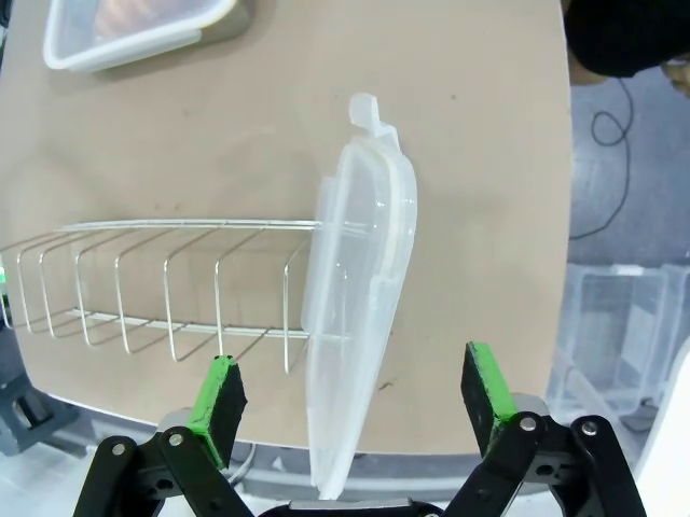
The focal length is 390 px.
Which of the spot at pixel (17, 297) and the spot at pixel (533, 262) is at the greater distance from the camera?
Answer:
spot at pixel (17, 297)
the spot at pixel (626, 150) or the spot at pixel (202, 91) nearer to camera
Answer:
spot at pixel (202, 91)
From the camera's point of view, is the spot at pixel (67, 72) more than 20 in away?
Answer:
no
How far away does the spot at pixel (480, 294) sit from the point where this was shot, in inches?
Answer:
11.5
